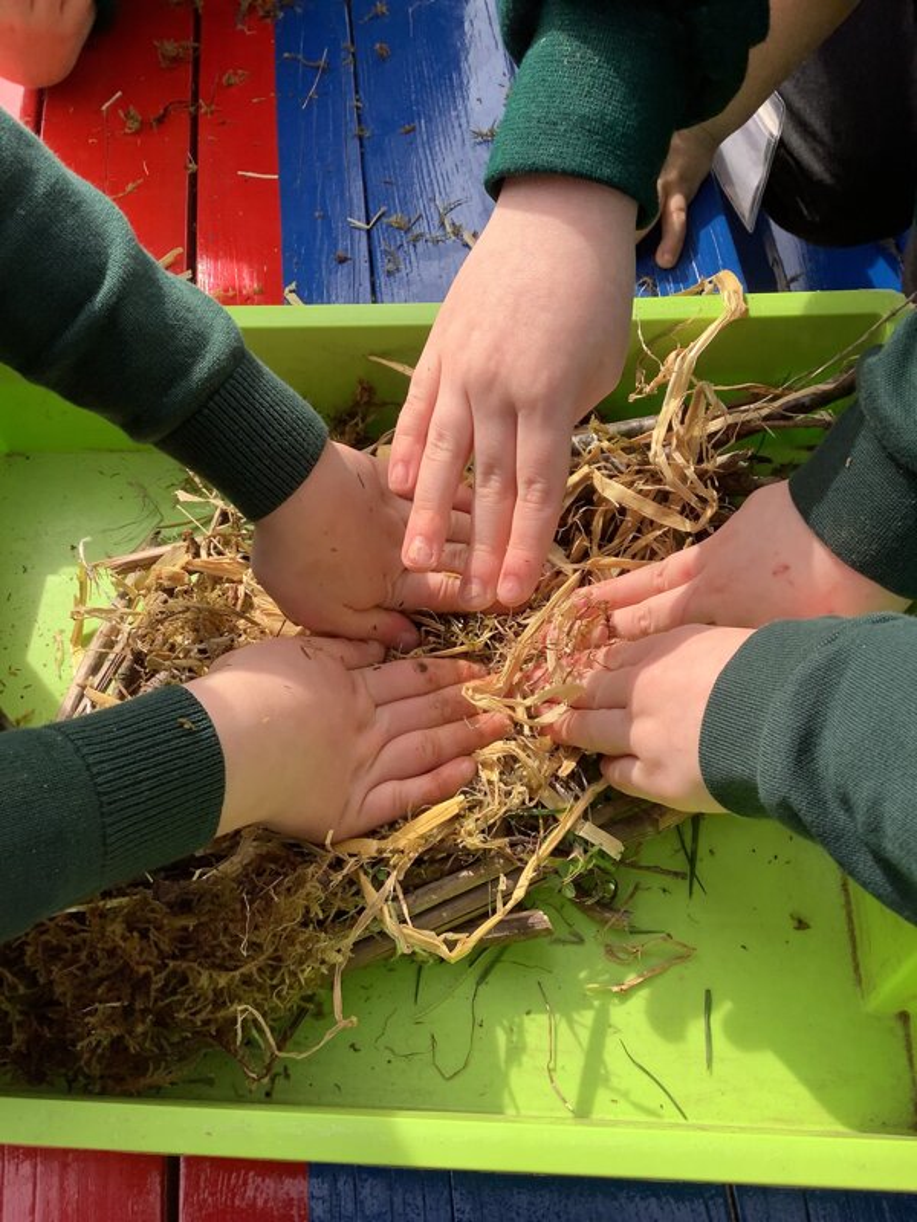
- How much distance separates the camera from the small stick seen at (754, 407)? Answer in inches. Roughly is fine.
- 30in
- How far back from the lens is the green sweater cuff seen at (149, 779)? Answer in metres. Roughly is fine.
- 0.63m
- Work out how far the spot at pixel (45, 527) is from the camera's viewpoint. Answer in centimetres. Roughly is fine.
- 80cm
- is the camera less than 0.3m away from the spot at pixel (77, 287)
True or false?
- False
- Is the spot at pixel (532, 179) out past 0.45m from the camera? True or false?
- True
